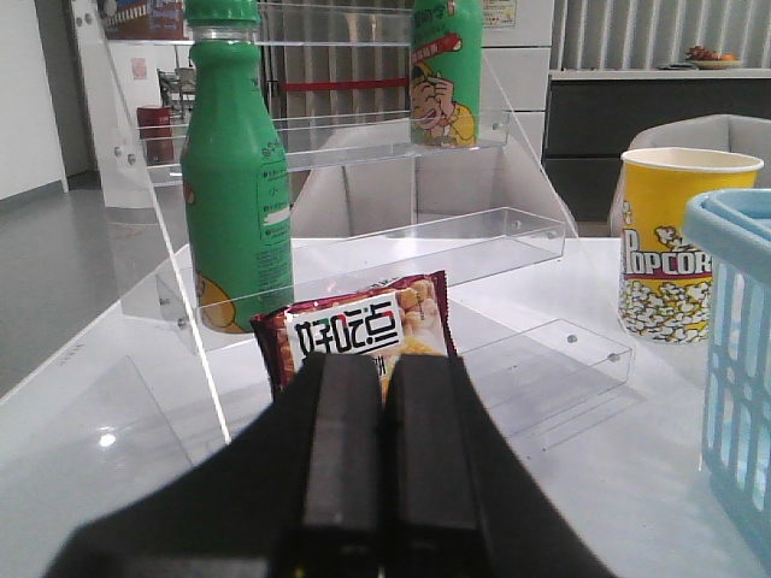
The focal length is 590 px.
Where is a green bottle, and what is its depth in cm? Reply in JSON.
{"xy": [235, 194], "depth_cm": 35.6}
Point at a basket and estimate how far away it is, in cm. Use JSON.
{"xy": [735, 349], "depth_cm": 34.0}
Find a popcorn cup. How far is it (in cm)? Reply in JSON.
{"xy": [663, 247], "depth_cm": 55.5}
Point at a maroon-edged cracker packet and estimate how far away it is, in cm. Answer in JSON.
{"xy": [363, 331], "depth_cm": 37.4}
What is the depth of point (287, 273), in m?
0.396
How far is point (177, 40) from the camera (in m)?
0.454
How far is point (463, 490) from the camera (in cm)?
7.4
